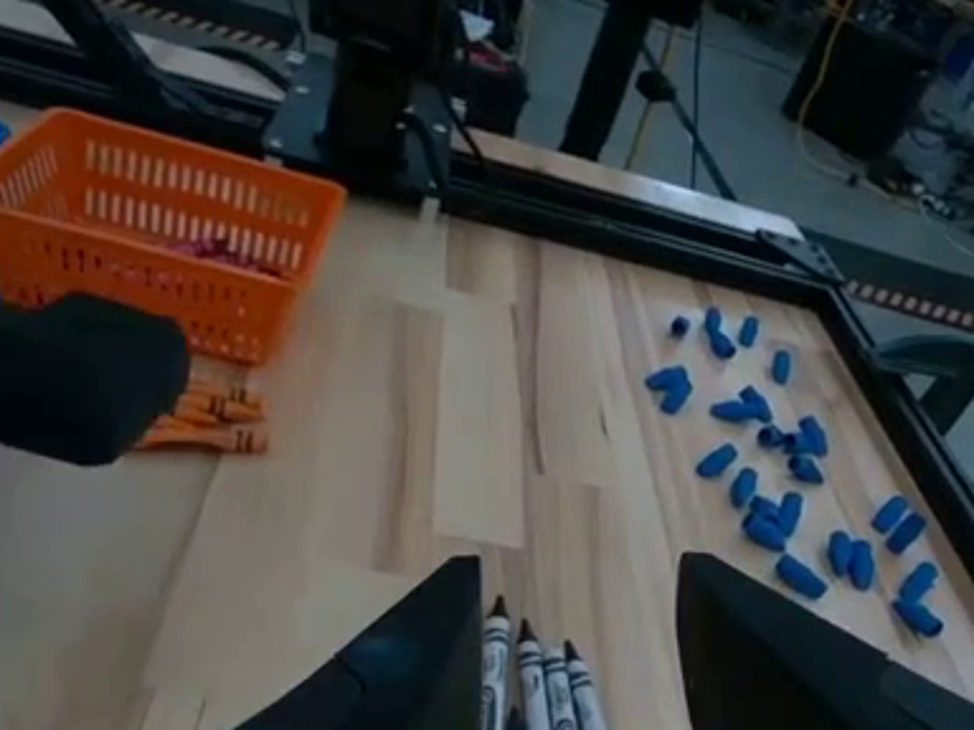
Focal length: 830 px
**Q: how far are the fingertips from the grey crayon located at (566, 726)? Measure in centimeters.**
19.8 cm.

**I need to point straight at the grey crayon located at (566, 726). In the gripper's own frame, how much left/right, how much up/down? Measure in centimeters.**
1.4 cm to the right / 13.7 cm down.

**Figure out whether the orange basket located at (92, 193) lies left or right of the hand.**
Left.

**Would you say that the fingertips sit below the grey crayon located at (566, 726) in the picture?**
No.

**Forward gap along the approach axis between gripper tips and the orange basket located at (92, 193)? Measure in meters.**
0.361 m.

